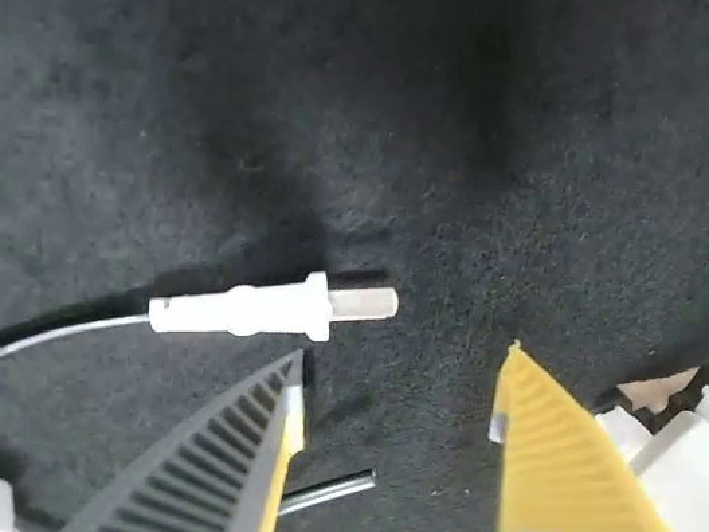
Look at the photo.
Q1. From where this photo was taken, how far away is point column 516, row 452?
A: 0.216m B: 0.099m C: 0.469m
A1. B

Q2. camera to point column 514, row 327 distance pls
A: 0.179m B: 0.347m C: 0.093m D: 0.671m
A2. A

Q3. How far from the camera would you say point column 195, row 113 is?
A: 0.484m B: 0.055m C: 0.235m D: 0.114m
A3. D

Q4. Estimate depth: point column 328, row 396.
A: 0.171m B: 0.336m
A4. A

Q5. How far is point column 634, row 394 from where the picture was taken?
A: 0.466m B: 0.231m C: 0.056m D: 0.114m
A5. B

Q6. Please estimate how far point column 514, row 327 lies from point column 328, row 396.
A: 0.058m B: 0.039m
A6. A

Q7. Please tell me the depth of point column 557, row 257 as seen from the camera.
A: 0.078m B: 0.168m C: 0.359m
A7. B

